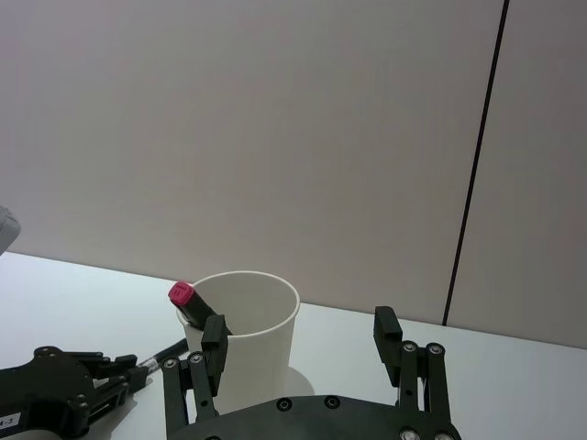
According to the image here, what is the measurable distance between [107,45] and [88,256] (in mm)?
304

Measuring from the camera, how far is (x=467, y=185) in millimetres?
356

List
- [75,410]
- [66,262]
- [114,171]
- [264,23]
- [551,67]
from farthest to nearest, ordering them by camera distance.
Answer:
[66,262] → [114,171] → [264,23] → [551,67] → [75,410]

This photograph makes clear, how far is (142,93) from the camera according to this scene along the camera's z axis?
0.421 metres

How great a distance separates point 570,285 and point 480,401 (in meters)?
0.153

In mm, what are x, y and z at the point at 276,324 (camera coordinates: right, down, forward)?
(-12, 87, 301)

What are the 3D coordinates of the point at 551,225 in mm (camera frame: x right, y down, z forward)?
(253, 5, 346)

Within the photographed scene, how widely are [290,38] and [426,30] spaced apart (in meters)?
0.126

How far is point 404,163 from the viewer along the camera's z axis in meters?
0.366

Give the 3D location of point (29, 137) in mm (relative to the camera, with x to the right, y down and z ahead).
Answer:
(-357, -114, 490)

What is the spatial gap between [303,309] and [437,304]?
0.158 m

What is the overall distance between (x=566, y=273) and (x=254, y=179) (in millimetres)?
340

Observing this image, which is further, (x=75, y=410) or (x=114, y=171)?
(x=114, y=171)

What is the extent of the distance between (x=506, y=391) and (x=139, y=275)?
45.9cm

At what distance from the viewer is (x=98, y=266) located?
0.546m

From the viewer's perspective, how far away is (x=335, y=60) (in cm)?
34.9

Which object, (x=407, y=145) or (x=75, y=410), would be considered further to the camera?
(x=407, y=145)

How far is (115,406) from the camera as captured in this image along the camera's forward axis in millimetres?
303

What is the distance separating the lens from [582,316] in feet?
1.211

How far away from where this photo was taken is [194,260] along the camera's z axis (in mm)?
489

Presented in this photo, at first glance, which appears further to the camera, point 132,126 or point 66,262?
point 66,262

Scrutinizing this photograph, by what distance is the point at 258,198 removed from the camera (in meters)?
0.429

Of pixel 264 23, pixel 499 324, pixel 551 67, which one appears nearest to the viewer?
pixel 551 67
